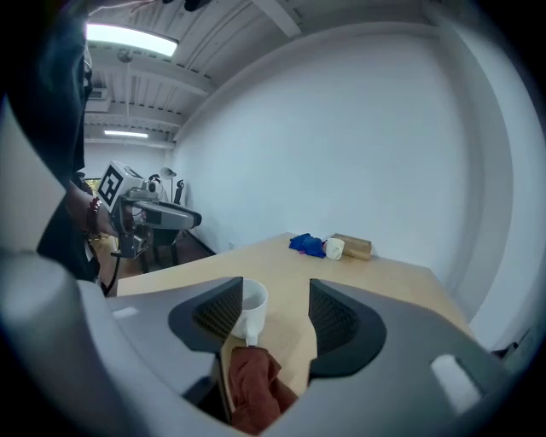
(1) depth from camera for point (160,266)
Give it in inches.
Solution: Maybe 57.3 inches.
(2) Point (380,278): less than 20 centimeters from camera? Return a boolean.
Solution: False
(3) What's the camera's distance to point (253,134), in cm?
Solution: Close to 113.5 centimeters.
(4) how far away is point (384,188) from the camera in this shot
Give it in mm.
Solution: Its depth is about 597 millimeters.
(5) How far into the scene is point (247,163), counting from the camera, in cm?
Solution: Somewhere near 122.0 centimeters.
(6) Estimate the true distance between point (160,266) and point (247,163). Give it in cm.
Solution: Roughly 190.1 centimeters in a straight line.
